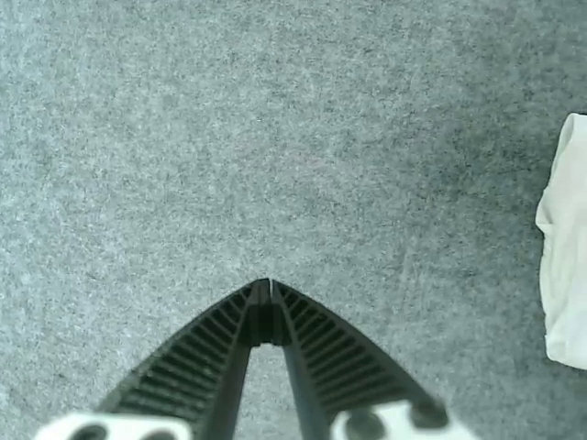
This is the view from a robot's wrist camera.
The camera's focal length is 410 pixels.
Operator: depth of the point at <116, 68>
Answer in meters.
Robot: 0.306 m.
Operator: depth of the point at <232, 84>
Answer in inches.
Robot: 11.4 in.
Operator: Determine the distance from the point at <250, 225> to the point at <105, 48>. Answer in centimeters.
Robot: 17.1 cm.
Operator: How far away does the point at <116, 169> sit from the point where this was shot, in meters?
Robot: 0.307 m.
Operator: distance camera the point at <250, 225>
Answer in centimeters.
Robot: 28.9 cm.
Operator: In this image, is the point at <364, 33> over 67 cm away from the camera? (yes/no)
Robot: No.
